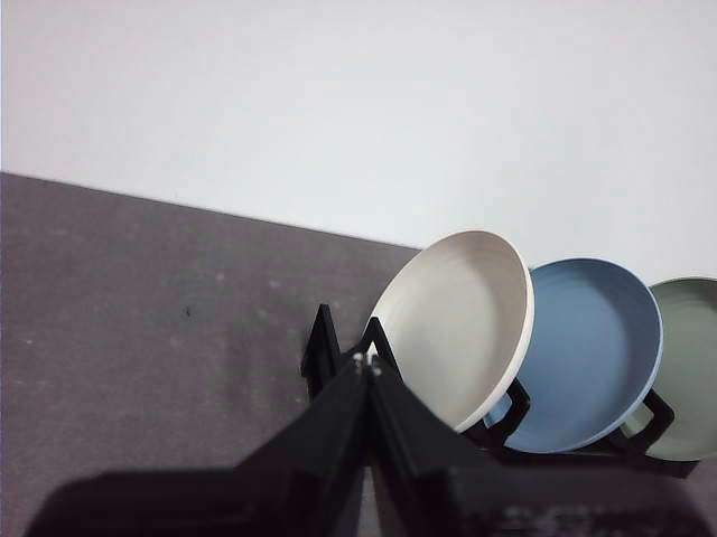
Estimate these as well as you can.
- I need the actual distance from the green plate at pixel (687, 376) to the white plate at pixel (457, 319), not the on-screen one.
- 26.4 centimeters
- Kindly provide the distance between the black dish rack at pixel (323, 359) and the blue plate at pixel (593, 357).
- 24.6 centimeters
